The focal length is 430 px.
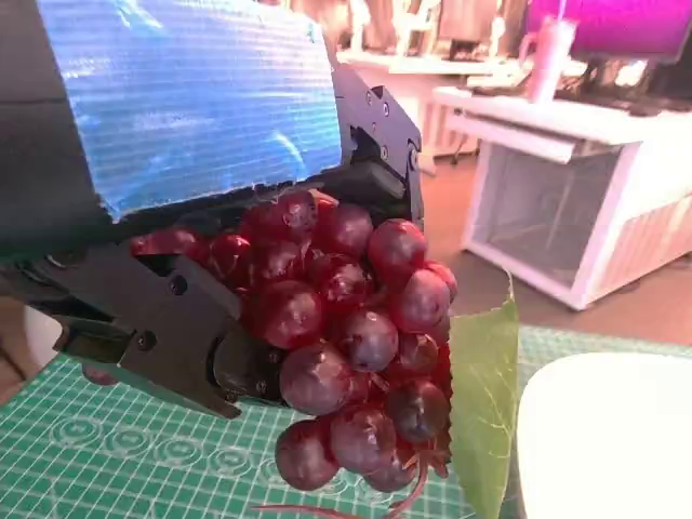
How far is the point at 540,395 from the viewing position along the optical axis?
0.234 meters

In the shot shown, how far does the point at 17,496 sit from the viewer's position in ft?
0.735

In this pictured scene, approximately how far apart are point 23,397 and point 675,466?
1.382 feet

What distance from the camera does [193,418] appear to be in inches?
10.81

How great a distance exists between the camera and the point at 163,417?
0.274 meters

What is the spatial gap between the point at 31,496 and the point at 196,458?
0.083 m

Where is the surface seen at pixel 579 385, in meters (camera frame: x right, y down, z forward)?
(0.141, 0.074, 0.252)

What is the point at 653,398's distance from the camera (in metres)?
0.268

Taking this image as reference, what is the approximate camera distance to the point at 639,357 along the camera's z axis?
265mm

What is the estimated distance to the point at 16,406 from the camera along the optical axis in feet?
0.903

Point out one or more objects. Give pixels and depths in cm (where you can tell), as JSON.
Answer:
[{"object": "green cutting mat", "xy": [131, 455], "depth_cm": 24.9}, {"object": "plate", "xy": [606, 434]}]

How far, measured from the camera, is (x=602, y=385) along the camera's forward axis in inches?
10.27

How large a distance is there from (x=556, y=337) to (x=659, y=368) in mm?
116

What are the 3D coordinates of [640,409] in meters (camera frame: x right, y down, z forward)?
(0.189, 0.094, 0.268)

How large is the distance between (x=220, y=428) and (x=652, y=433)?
275 mm
